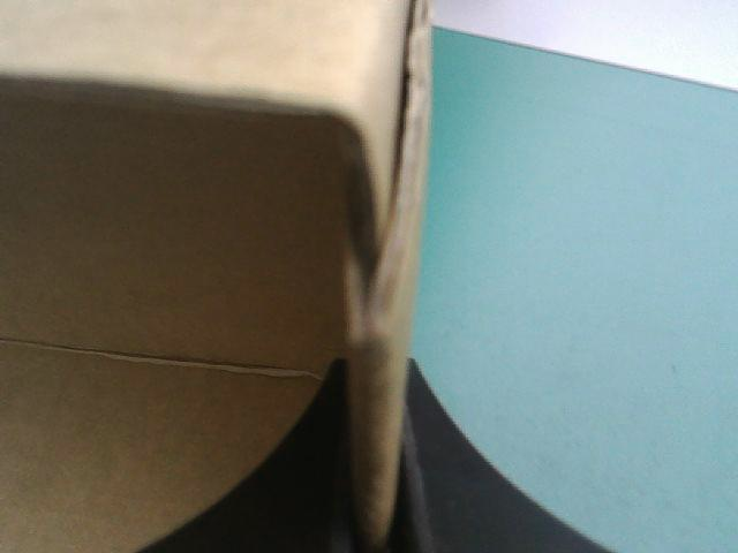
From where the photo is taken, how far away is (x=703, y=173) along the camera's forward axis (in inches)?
13.81

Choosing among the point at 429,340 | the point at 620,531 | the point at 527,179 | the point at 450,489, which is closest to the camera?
the point at 450,489

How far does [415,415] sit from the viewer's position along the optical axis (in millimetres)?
94

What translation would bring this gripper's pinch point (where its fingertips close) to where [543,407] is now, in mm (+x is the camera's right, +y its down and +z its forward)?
(88, 48, 168)

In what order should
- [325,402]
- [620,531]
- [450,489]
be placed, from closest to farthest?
[450,489] → [325,402] → [620,531]

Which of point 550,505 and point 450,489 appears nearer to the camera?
point 450,489

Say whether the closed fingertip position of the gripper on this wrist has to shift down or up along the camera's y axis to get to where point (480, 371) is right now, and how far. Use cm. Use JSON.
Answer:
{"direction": "down", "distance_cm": 3.2}

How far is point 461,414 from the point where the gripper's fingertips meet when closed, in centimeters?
18.4

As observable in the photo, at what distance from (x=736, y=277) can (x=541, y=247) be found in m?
0.103

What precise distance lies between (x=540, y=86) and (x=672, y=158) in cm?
10.0

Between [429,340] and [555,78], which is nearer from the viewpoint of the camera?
[429,340]

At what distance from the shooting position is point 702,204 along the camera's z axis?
339 millimetres

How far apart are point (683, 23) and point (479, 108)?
6.61 inches

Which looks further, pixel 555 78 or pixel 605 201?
pixel 555 78

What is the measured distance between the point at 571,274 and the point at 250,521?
29.1 centimetres

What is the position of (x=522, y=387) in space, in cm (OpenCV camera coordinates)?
(8.0, 7.1, 29.6)

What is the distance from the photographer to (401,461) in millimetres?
81

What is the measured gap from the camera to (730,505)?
0.854ft

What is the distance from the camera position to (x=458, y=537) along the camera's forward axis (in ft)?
0.202

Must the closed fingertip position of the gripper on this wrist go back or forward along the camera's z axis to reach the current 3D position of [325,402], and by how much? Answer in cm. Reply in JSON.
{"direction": "back", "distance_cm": 2.5}

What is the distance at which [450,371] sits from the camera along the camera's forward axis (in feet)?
0.997

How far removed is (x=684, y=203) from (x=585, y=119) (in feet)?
0.276

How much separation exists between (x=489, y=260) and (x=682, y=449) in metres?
0.133

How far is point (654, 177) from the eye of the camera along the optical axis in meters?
0.352

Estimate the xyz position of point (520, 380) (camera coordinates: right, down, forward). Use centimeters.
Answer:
(8.0, 6.8, 29.8)

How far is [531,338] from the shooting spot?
30.9cm

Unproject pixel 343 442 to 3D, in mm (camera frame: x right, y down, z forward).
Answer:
(-4, 29, 85)
